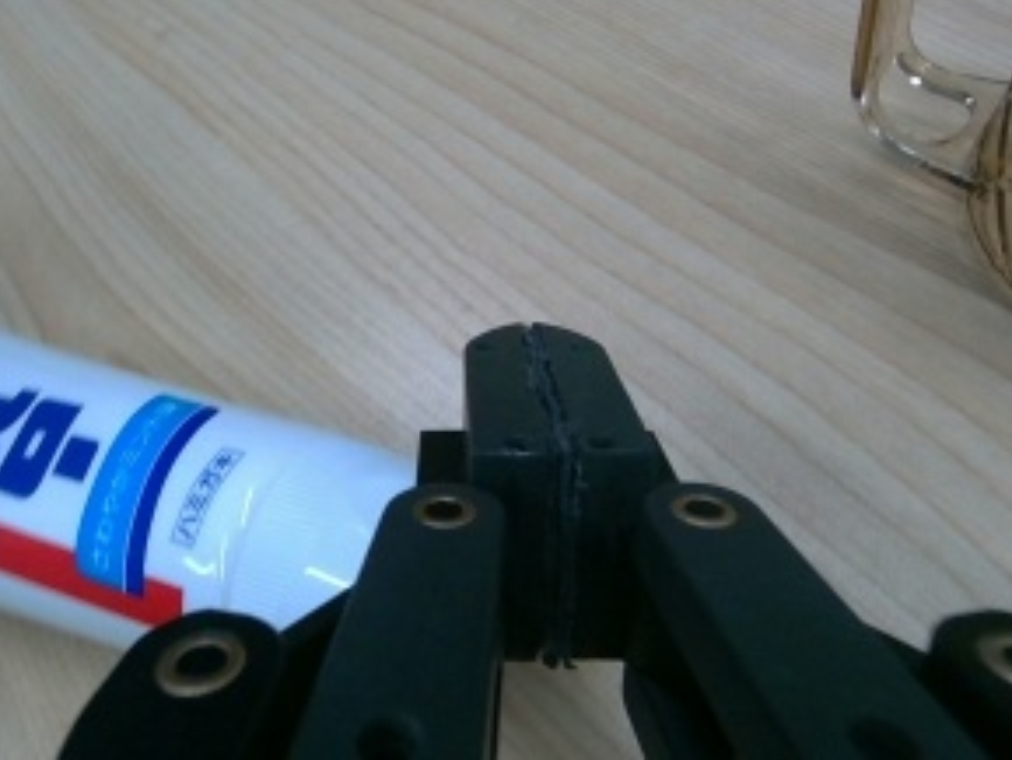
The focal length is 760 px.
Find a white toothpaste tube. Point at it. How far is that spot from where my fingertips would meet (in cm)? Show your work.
Where the fingertips would meet: pixel (520, 383), depth ≈ 11.2 cm
White toothpaste tube: pixel (110, 506), depth ≈ 11.4 cm
Ahead = object depth − fingertip depth = 11.4 − 11.2 = 0.2 cm
Right of the fingertips ≈ -6.1 cm
Down from the fingertips ≈ 1.9 cm
Distance = √(ahead² + right² + down²) = √(0.2² + (-6.1)² + 1.9²) = 6.4 cm
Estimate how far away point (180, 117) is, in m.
0.222
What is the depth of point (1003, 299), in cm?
14.3
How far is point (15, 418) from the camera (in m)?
0.129
